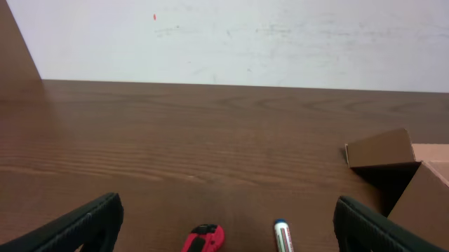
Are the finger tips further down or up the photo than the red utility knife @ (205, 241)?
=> up
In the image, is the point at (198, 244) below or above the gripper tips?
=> below
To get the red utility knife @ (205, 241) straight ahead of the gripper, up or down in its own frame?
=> down
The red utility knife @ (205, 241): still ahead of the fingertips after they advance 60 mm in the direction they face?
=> yes
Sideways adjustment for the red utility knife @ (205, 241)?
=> 2 cm left
